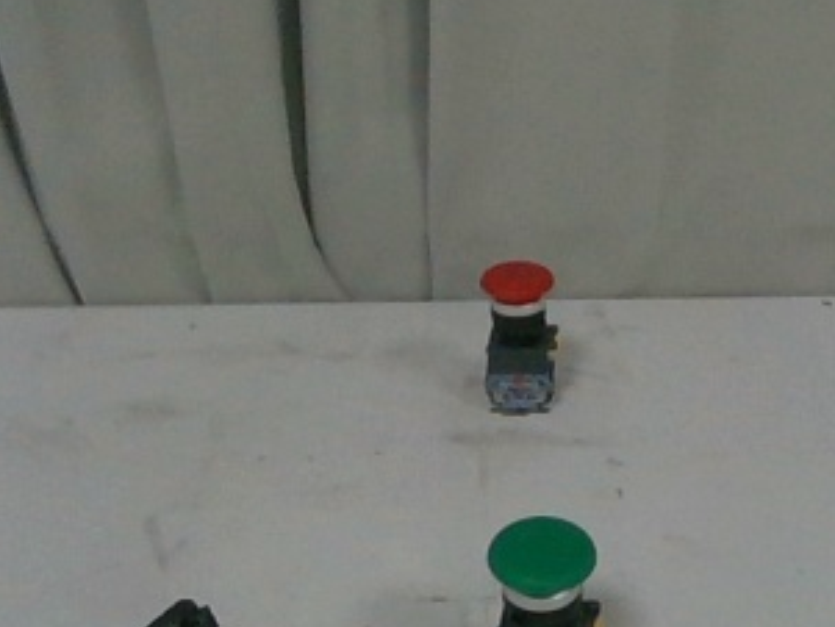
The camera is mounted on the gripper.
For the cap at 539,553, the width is 4 cm.
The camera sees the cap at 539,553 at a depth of 39 cm.
